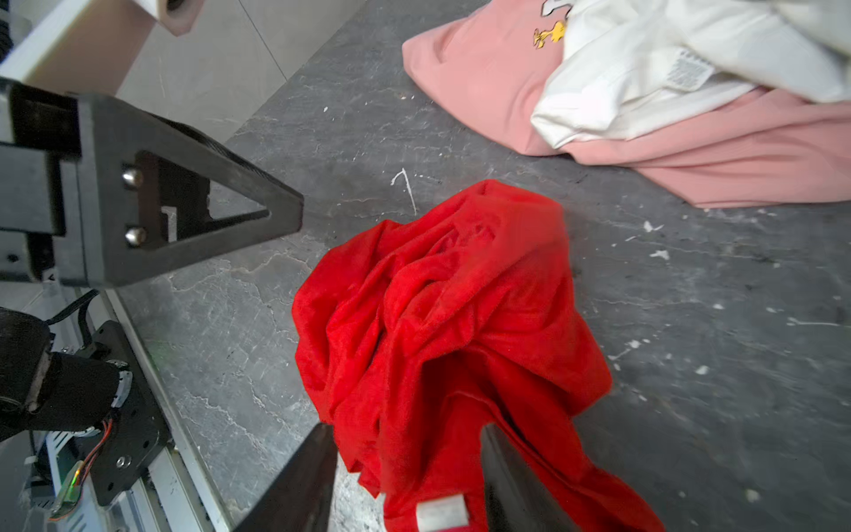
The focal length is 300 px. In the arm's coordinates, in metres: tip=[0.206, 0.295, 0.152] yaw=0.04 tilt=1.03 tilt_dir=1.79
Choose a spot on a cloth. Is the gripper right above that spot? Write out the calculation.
Cloth: at (447, 342)
Spot straight below the gripper: (444, 443)
Error right in the image ≈ 0.011 m
Error up in the image ≈ 0.038 m
Image right, in the arm's axes = (cos(yaw), sin(yaw)) = (cos(0.04), sin(0.04)) = (0.999, 0.040)
Image up, in the arm's axes = (-sin(yaw), cos(yaw)) = (-0.040, 0.999)
Move = error right · image right + error up · image up = 0.011 · (0.999, 0.040) + 0.038 · (-0.040, 0.999) = (0.009, 0.038) m
New position = tip + move = (0.206, 0.295) + (0.009, 0.038) = (0.215, 0.333) m
Length of the move = √(0.009² + 0.038²) = 0.039 m
Lined up (within 0.02 m)? 0.039 ≥ 0.02, so no
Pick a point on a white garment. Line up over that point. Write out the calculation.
White garment: at (630, 82)
Spot straight below the gripper: (444, 443)
Error right in the image ≈ 0.164 m
Error up in the image ≈ 0.227 m
Image right, in the arm's axes = (cos(yaw), sin(yaw)) = (cos(0.04), sin(0.04)) = (0.999, 0.040)
Image up, in the arm's axes = (-sin(yaw), cos(yaw)) = (-0.040, 0.999)
Move = error right · image right + error up · image up = 0.164 · (0.999, 0.040) + 0.227 · (-0.040, 0.999) = (0.155, 0.233) m
New position = tip + move = (0.206, 0.295) + (0.155, 0.233) = (0.361, 0.528) m
Length of the move = √(0.155² + 0.233²) = 0.280 m
Lined up already (within 0.02 m)? 0.280 ≥ 0.02, so no
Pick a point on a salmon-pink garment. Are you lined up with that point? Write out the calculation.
Salmon-pink garment: at (746, 163)
Spot straight below the gripper: (444, 443)
Error right in the image ≈ 0.227 m
Error up in the image ≈ 0.162 m
Image right, in the arm's axes = (cos(yaw), sin(yaw)) = (cos(0.04), sin(0.04)) = (0.999, 0.040)
Image up, in the arm's axes = (-sin(yaw), cos(yaw)) = (-0.040, 0.999)
Move = error right · image right + error up · image up = 0.227 · (0.999, 0.040) + 0.162 · (-0.040, 0.999) = (0.220, 0.171) m
New position = tip + move = (0.206, 0.295) + (0.220, 0.171) = (0.426, 0.466) m
Length of the move = √(0.220² + 0.171²) = 0.279 m
Lined up (within 0.02 m)? 0.279 ≥ 0.02, so no
